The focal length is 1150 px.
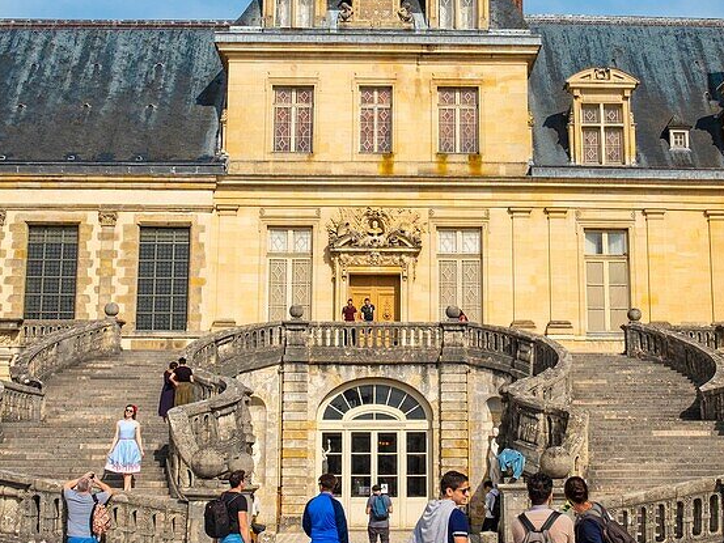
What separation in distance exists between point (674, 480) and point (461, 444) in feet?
20.8

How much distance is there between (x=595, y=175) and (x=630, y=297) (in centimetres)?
317

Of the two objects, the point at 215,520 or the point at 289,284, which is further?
the point at 289,284

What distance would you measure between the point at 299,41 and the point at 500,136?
559cm

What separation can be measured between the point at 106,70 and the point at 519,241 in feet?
42.2

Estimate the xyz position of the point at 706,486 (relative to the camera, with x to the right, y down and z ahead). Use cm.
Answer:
(418, 261, 1390)

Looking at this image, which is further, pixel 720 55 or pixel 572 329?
pixel 720 55

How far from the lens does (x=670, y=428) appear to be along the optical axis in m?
19.8

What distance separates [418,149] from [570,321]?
568cm

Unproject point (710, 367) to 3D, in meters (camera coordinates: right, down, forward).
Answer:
(6.58, 1.80, 21.55)

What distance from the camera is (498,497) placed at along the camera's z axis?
16.2 m

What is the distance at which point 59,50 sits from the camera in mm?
33372

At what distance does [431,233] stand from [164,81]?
925 centimetres

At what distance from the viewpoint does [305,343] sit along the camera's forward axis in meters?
23.7

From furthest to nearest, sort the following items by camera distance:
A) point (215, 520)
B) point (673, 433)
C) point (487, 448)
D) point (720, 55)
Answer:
1. point (720, 55)
2. point (487, 448)
3. point (673, 433)
4. point (215, 520)

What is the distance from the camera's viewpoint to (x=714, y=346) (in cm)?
2552

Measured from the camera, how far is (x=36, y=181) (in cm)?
2870

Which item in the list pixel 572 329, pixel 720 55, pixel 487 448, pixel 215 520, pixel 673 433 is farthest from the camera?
pixel 720 55

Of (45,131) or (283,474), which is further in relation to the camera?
(45,131)

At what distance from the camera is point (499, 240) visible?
28.3 m

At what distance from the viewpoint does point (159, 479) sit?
1732cm

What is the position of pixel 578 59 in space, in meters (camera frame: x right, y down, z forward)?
(6.20, -6.09, 32.70)

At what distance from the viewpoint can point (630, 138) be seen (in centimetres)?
2948
